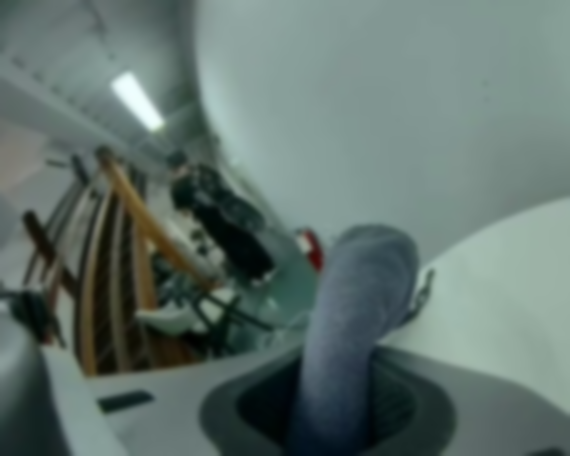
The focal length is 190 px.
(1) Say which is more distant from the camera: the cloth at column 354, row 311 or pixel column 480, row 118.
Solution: pixel column 480, row 118
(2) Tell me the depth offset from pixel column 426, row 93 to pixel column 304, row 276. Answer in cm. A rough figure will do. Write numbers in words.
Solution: one hundred fifty-one centimetres
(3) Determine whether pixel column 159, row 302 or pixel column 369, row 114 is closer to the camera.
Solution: pixel column 369, row 114
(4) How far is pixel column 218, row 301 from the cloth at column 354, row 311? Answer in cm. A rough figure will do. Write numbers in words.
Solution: one hundred twenty-seven centimetres
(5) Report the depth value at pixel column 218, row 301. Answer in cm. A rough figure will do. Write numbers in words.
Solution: one hundred eighteen centimetres
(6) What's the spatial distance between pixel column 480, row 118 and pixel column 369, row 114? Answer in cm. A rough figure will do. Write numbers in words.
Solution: twenty-eight centimetres
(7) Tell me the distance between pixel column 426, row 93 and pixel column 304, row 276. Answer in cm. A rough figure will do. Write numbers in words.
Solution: one hundred sixty-nine centimetres
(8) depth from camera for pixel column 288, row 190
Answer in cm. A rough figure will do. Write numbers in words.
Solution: one hundred thirty-three centimetres
